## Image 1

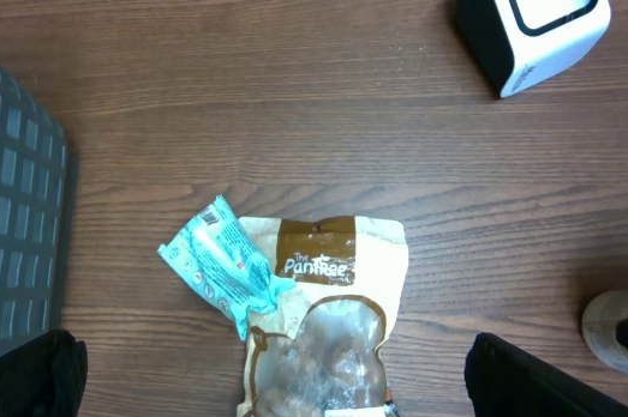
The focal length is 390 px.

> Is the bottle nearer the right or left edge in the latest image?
right
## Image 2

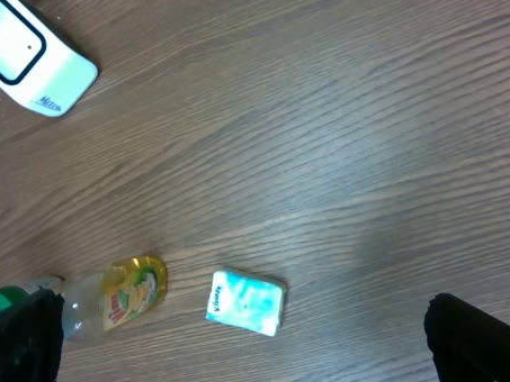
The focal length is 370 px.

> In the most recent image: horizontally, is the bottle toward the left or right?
left
